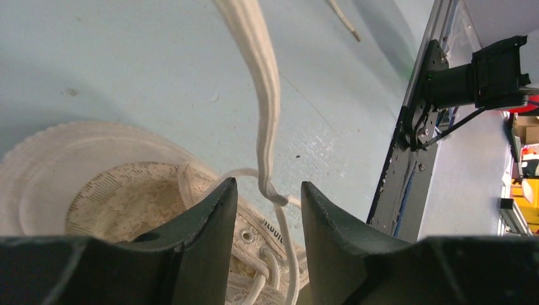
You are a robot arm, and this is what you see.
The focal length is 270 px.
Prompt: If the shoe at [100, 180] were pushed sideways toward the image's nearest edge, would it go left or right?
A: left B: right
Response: A: left

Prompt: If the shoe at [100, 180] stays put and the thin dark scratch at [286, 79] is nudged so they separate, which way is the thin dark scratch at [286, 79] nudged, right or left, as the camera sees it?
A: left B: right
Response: B: right

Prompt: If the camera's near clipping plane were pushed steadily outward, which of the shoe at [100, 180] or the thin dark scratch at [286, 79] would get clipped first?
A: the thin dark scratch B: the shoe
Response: B: the shoe

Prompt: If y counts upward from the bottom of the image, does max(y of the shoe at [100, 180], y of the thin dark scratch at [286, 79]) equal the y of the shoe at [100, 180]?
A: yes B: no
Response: B: no

